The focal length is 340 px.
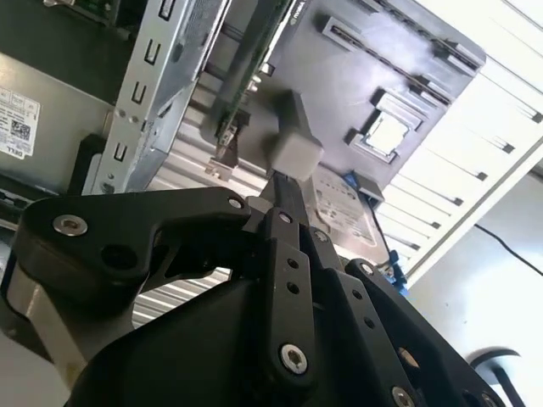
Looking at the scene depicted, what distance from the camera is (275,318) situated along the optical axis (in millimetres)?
69

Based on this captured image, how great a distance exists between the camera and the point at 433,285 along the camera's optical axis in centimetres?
152.6

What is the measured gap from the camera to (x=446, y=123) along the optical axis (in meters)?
0.357

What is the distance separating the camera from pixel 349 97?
13.14 inches

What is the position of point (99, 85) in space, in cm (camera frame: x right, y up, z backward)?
(-10.5, 7.2, -20.4)

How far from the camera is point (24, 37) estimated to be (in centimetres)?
20.4

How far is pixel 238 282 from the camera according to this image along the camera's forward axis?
87mm

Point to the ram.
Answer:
(247, 69)

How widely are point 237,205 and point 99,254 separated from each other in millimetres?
53

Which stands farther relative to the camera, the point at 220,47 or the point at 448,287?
the point at 448,287

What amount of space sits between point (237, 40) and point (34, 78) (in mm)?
183

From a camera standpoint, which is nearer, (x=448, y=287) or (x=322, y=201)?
(x=322, y=201)

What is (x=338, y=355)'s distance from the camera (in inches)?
3.00

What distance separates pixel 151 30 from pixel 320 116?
0.215 metres

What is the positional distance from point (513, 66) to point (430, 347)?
35.4 cm

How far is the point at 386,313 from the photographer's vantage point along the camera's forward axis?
10.1 cm

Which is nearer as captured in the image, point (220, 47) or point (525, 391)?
point (220, 47)

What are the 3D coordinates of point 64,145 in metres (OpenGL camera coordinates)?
(-0.126, 0.035, -0.204)
